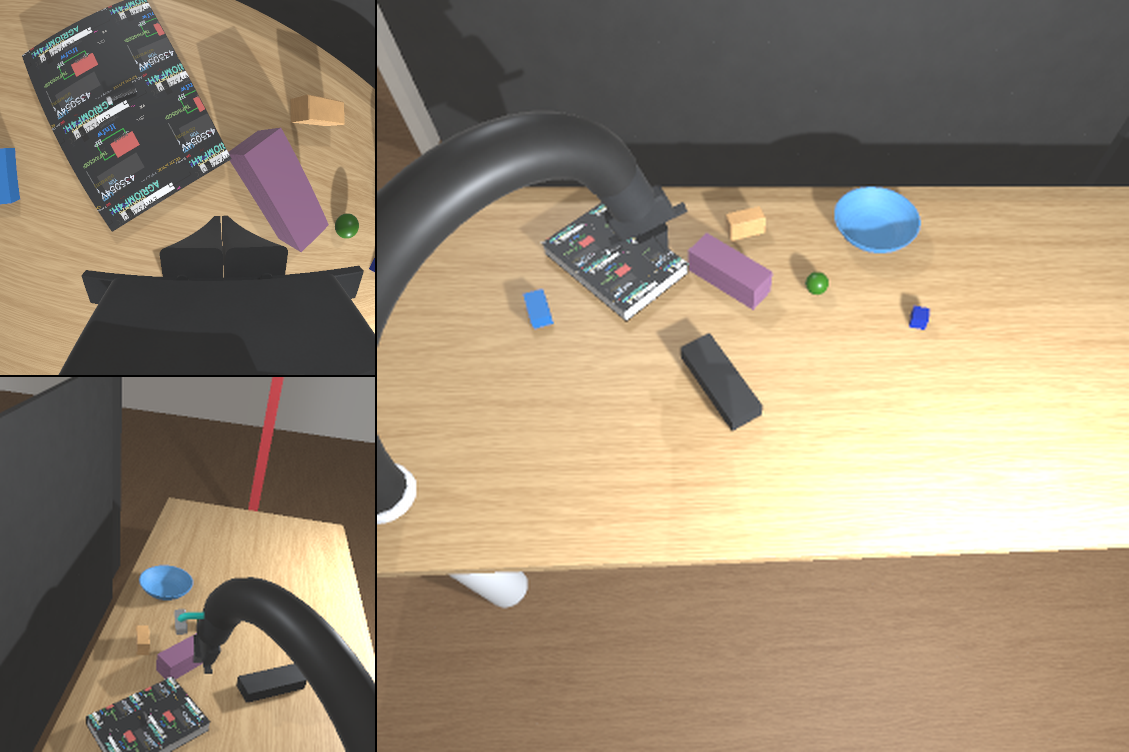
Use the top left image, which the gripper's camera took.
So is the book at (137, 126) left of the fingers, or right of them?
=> I'm going with left.
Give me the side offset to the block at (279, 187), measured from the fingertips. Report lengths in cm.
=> That's 6.8 cm right.
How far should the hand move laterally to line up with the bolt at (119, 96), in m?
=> Roughly 0.101 m left for the bolt at (119, 96).
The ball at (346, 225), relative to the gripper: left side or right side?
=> Going by the photo, right.
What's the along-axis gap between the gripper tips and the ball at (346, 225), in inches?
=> I'd say 6.3 in.
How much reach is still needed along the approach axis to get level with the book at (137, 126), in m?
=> 0.085 m ahead.
